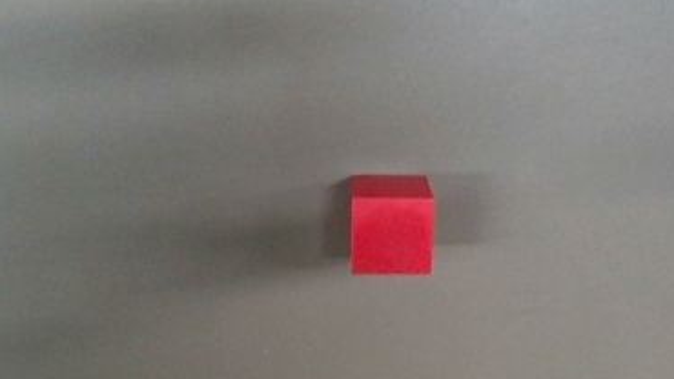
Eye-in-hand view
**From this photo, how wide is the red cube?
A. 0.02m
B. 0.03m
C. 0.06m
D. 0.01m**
B. 0.03m

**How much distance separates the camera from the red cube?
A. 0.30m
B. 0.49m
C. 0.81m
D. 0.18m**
A. 0.30m

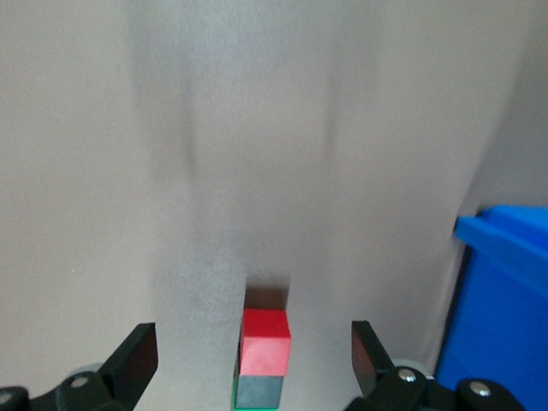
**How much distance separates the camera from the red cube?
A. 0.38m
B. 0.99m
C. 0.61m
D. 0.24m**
D. 0.24m

